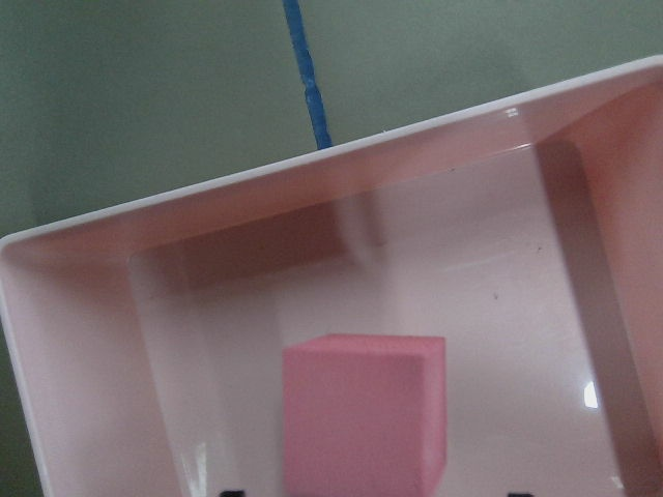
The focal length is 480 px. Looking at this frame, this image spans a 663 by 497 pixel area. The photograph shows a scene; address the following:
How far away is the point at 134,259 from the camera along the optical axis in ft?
1.057

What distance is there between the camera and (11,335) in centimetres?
23.4

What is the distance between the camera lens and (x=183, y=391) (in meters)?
0.318

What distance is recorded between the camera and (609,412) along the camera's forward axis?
0.289m

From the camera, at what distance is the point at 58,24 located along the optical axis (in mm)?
333

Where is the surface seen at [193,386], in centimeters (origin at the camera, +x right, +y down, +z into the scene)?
(-9.2, 9.3, 31.7)

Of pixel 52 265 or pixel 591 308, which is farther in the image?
pixel 591 308

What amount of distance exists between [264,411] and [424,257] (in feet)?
0.471

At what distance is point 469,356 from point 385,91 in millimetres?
176

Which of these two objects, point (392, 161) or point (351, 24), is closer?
point (392, 161)

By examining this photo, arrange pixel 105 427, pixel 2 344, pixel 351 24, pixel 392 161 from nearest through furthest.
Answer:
1. pixel 392 161
2. pixel 105 427
3. pixel 351 24
4. pixel 2 344

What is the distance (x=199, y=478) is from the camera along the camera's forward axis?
1.036ft

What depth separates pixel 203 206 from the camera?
0.830 ft

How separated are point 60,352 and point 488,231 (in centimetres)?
25.6

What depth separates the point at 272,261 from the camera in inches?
12.30

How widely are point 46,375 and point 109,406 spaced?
48mm

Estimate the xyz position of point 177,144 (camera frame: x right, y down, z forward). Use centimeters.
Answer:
(-10.4, -6.9, 32.2)

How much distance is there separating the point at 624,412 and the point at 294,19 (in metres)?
0.322

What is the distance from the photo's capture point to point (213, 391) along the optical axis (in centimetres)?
31.5

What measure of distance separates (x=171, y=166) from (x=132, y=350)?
125mm

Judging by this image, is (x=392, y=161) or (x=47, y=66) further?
(x=47, y=66)

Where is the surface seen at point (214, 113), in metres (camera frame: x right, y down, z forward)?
(-0.079, -0.089, 0.320)

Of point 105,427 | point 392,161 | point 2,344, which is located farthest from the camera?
point 2,344
